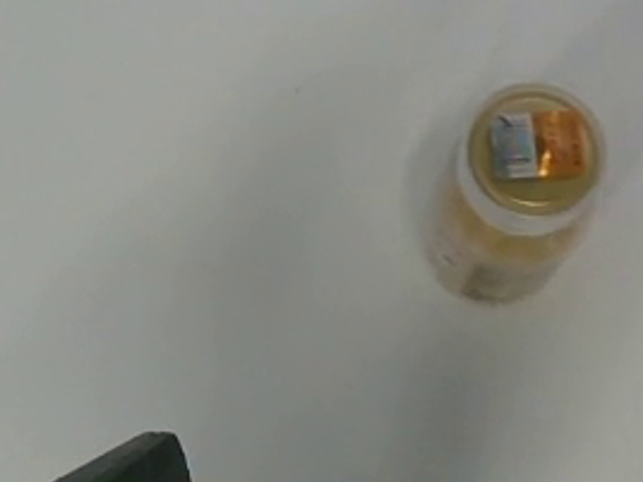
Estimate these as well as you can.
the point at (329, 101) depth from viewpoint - 360mm
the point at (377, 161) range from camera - 353mm
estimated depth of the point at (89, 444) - 331mm
